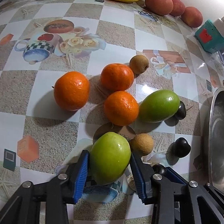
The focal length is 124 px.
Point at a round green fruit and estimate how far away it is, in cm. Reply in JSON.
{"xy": [110, 161], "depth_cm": 10.2}
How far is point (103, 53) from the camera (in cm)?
15.7
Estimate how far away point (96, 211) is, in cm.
12.2
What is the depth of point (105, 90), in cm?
15.0
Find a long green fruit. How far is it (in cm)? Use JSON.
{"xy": [159, 105], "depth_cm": 12.7}
